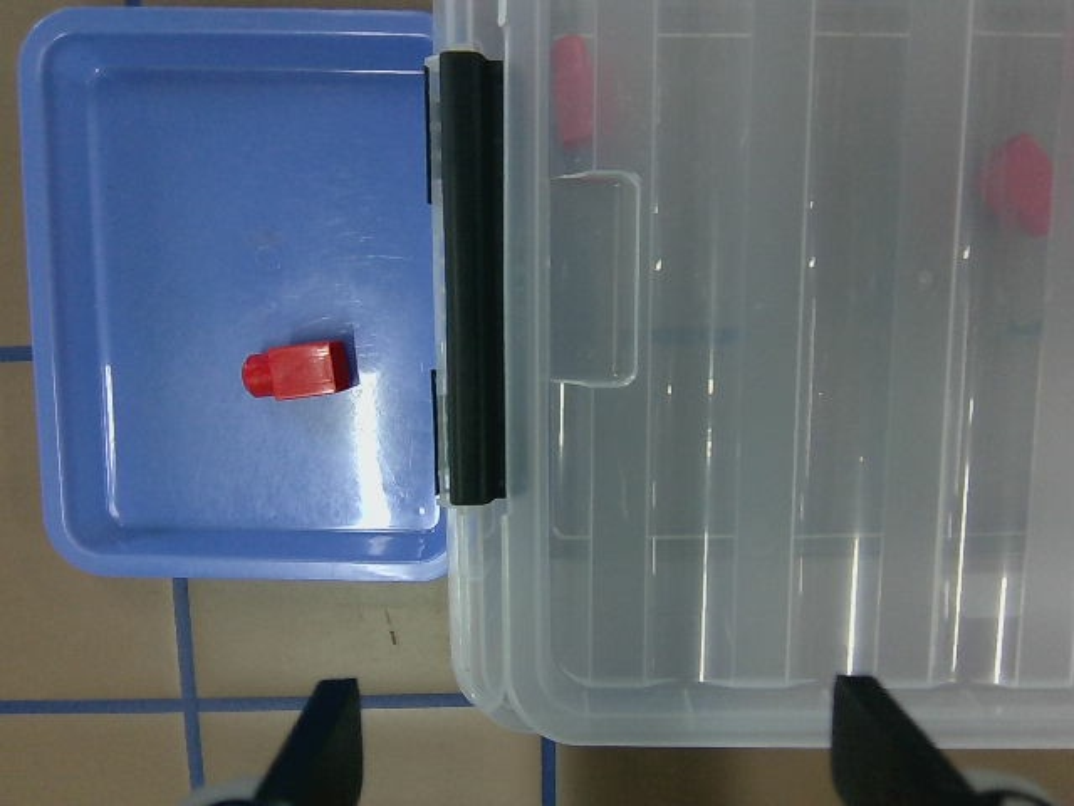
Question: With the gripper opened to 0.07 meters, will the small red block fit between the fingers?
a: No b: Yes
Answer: b

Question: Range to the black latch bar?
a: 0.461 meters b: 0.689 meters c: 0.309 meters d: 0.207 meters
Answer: c

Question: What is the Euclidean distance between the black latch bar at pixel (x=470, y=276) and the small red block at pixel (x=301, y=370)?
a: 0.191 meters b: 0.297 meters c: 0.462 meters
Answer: a

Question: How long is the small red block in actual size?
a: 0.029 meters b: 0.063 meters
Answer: b

